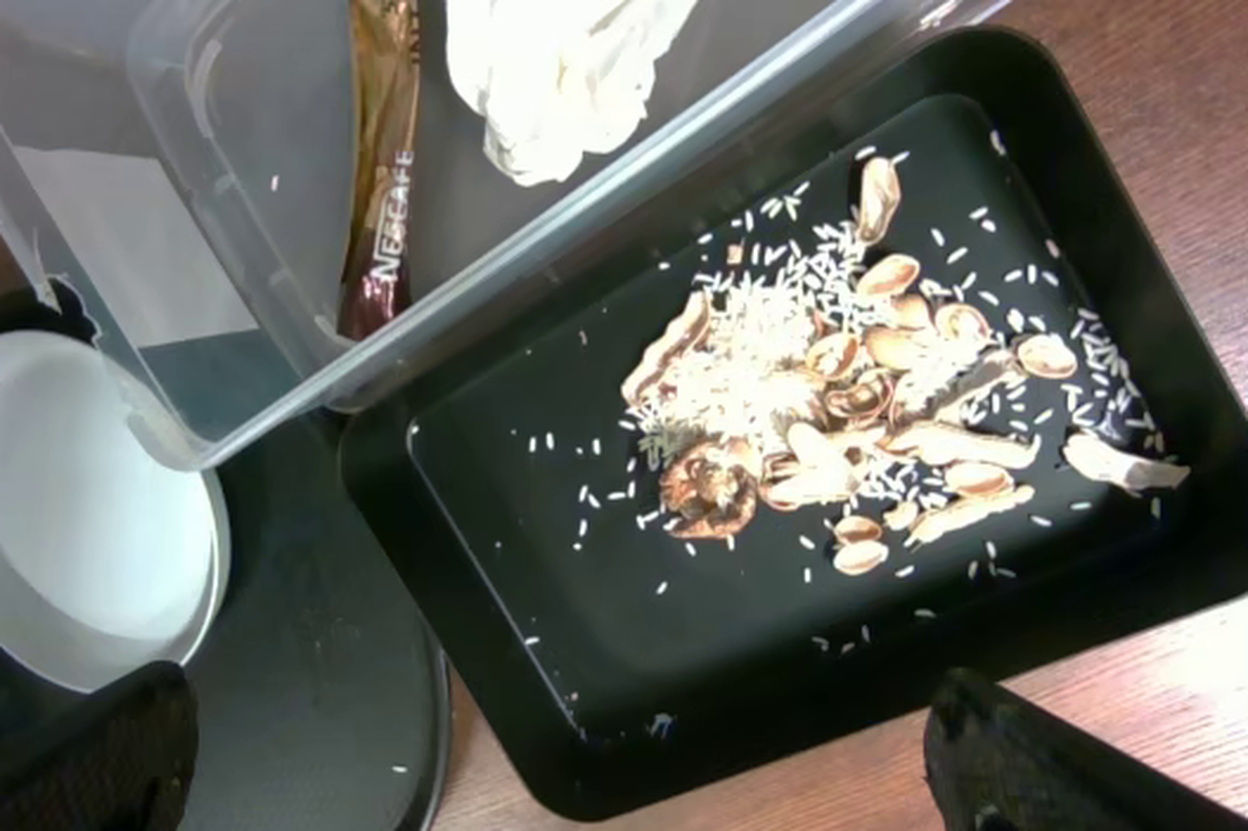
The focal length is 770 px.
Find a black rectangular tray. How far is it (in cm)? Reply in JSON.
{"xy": [650, 685], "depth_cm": 32.8}
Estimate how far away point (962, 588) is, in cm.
28.2
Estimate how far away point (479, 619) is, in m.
0.332
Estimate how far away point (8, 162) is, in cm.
25.1
